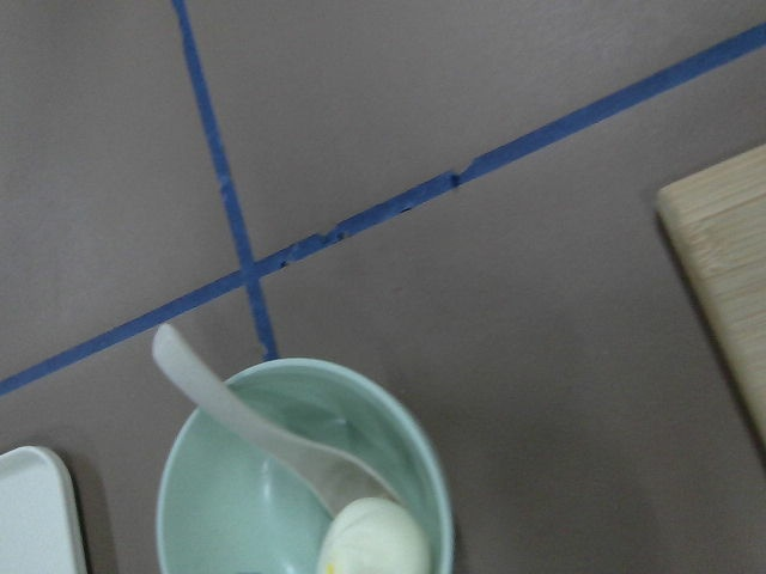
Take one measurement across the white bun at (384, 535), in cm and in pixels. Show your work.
Physical span ≈ 4.5 cm
Endpoints: (326, 535), (425, 535)
Span in pixels = 425 − 326 = 99 px
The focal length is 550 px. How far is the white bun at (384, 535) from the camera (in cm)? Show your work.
Depth = focal length × physical span / span in pixels = 550 × 4.5 / 99 = 25.0 cm
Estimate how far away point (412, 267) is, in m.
0.284
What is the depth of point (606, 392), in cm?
24.4
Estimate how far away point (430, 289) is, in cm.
27.9
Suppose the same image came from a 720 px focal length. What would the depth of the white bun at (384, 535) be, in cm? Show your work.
Depth = focal length × physical span / span in pixels = 720 × 4.5 / 99 = 32.7 cm
